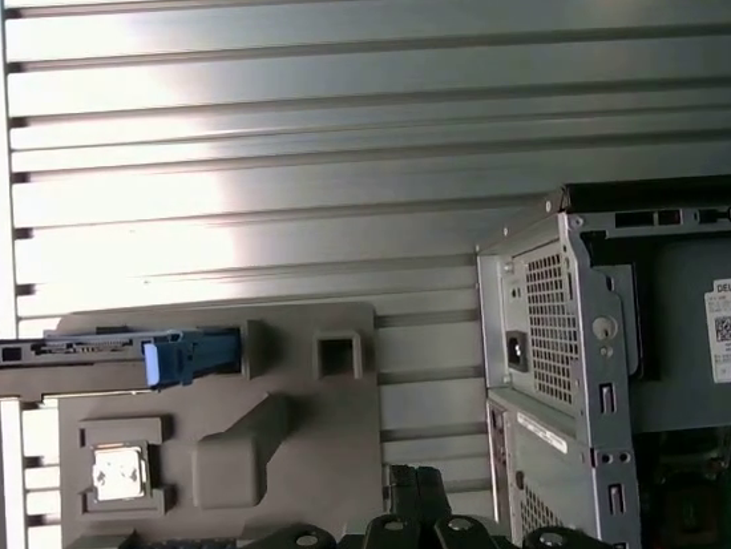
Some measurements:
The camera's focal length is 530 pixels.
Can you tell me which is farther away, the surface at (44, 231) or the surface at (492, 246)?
the surface at (44, 231)
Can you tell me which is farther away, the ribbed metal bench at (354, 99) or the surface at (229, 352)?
the ribbed metal bench at (354, 99)
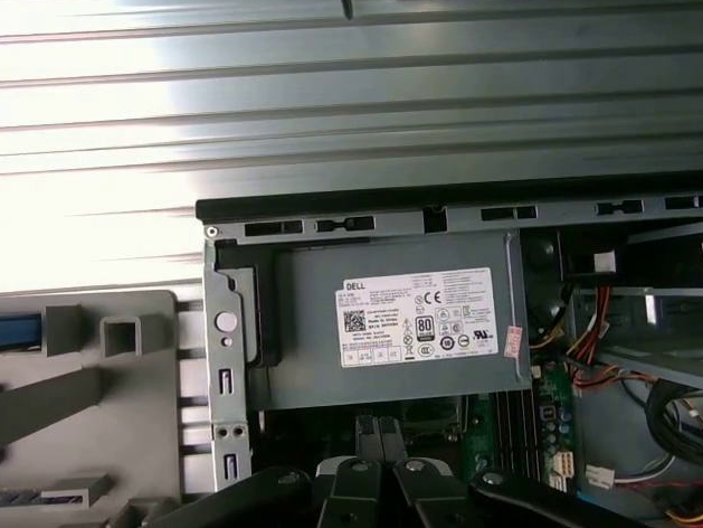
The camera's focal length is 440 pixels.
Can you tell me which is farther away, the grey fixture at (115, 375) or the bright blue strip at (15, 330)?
the grey fixture
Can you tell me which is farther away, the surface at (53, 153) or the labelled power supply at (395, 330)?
the surface at (53, 153)
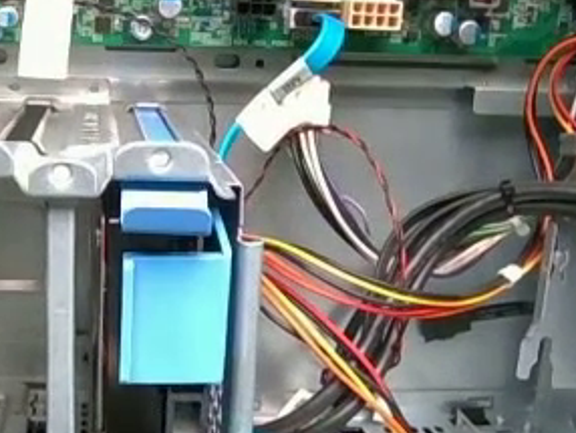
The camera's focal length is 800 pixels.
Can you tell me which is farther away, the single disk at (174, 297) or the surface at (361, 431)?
the surface at (361, 431)
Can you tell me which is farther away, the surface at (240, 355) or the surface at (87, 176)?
the surface at (240, 355)
